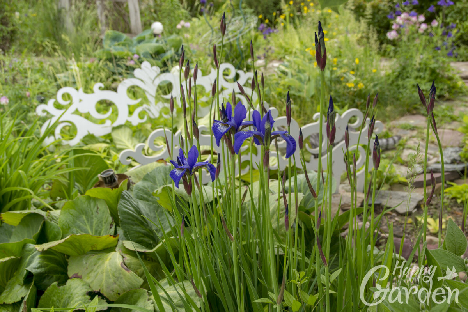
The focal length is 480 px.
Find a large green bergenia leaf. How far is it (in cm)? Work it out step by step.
Location: (79, 244)
Edges: (35, 248), (117, 240)
Span in the image = sqrt((117 - 35)^2 + (248 - 240)^2) = 82 px
True span ≈ 15.2 cm
Depth = focal length * true span / span in the image = 480 * 15.2 / 82 = 89.0 cm
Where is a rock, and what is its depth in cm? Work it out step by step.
Location: (397, 201)
Edges: (369, 197), (422, 199)
Span in the image = sqrt((422 - 369)^2 + (199 - 197)^2) = 53 px
True span ≈ 16.0 cm
Depth = focal length * true span / span in the image = 480 * 16.0 / 53 = 144.9 cm
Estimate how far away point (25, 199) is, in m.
1.08
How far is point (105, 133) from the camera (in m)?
1.70
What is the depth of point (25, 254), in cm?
93.0
